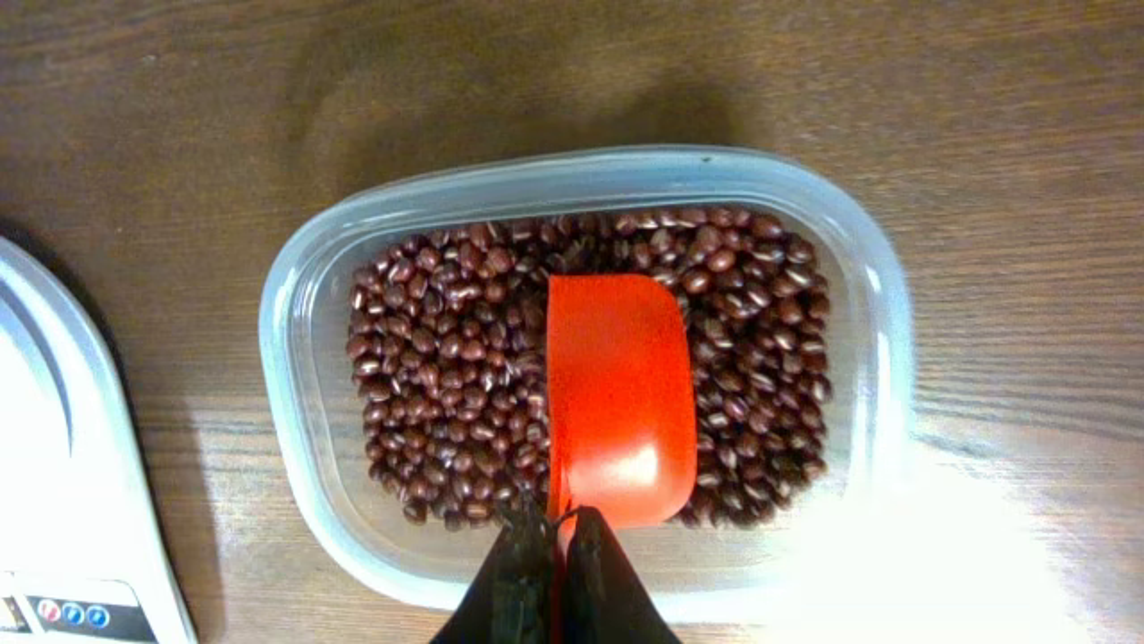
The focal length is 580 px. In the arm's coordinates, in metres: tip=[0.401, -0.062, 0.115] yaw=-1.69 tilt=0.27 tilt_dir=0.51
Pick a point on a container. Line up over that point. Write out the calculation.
Container: pixel (717, 573)
Spot straight below the gripper: (582, 480)
Offset right in the picture ≈ 0.031 m
Offset up in the picture ≈ -0.044 m
Picture right, in the arm's axes = (cos(yaw), sin(yaw)) = (cos(-1.69), sin(-1.69)) = (-0.119, -0.993)
Picture up, in the arm's axes = (-sin(yaw), cos(yaw)) = (0.993, -0.119)
Move = offset right · picture right + offset up · picture up = 0.031 · (-0.119, -0.993) + (-0.044) · (0.993, -0.119) = (-0.047, -0.026) m
Goal = tip + move = (0.401, -0.062) + (-0.047, -0.026) = (0.354, -0.088) m
Length of the move = √((-0.047)² + (-0.026)²) = 0.054 m
Lined up to begin with (within 0.02 m)? 0.054 ≥ 0.02, so no
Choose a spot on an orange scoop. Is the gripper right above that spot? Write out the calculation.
Orange scoop: pixel (621, 399)
Spot straight below the gripper: (582, 480)
Offset right in the picture ≈ 0.006 m
Offset up in the picture ≈ 0.015 m
Picture right, in the arm's axes = (cos(yaw), sin(yaw)) = (cos(-1.69), sin(-1.69)) = (-0.119, -0.993)
Picture up, in the arm's axes = (-sin(yaw), cos(yaw)) = (0.993, -0.119)
Move = offset right · picture right + offset up · picture up = 0.006 · (-0.119, -0.993) + 0.015 · (0.993, -0.119) = (0.014, -0.008) m
Goal = tip + move = (0.401, -0.062) + (0.014, -0.008) = (0.415, -0.070) m
Length of the move = √(0.014² + (-0.008)²) = 0.016 m
Lined up (within 0.02 m)? 0.016 < 0.02, so yes
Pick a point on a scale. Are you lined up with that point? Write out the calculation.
Scale: pixel (90, 589)
Spot straight below the gripper: (582, 480)
Offset right in the picture ≈ -0.239 m
Offset up in the picture ≈ -0.121 m
Picture right, in the arm's axes = (cos(yaw), sin(yaw)) = (cos(-1.69), sin(-1.69)) = (-0.119, -0.993)
Picture up, in the arm's axes = (-sin(yaw), cos(yaw)) = (0.993, -0.119)
Move = offset right · picture right + offset up · picture up = -0.239 · (-0.119, -0.993) + (-0.121) · (0.993, -0.119) = (-0.092, 0.252) m
Goal = tip + move = (0.401, -0.062) + (-0.092, 0.252) = (0.309, 0.190) m
Length of the move = √((-0.092)² + 0.252²) = 0.268 m
Lined up (within 0.02 m)? 0.268 ≥ 0.02, so no
